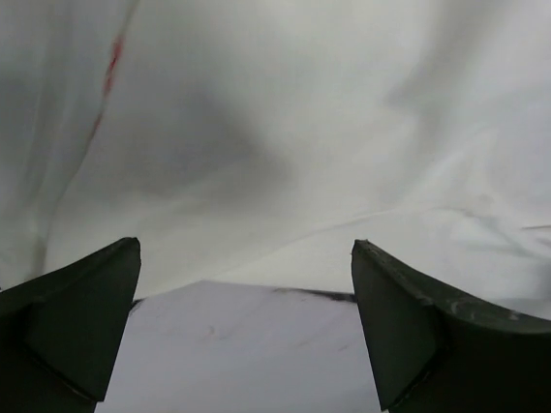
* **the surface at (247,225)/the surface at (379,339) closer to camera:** The surface at (379,339).
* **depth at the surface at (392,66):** 17.7 cm.
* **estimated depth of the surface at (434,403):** 8.0 cm.
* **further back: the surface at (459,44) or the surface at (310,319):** The surface at (310,319).
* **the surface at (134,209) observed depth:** 20.3 cm.
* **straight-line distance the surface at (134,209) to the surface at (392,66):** 14.9 cm.
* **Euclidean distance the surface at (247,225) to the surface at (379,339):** 13.3 cm.
